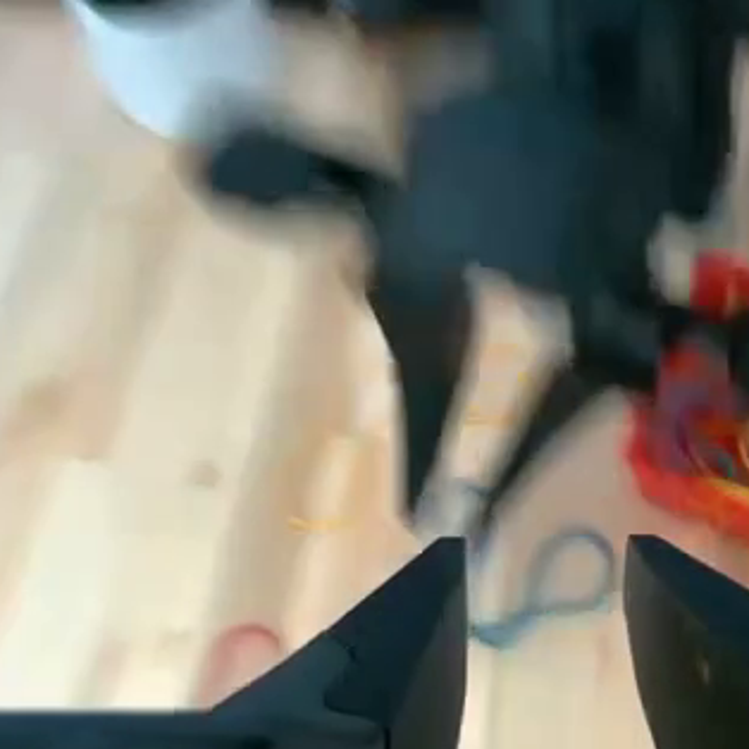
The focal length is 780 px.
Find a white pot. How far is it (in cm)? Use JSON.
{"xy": [184, 51], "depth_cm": 40.6}
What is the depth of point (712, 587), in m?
0.09
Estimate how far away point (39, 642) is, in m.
0.33
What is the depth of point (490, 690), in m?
0.32
